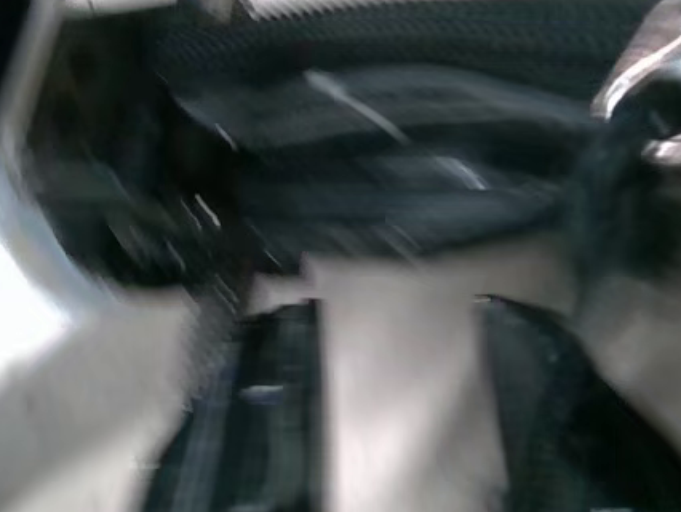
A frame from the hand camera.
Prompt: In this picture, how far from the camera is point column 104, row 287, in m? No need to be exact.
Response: 0.11 m

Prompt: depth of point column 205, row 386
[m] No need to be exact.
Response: 0.07 m

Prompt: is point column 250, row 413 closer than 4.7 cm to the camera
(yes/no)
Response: No

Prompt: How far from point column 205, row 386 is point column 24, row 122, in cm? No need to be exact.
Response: 5 cm

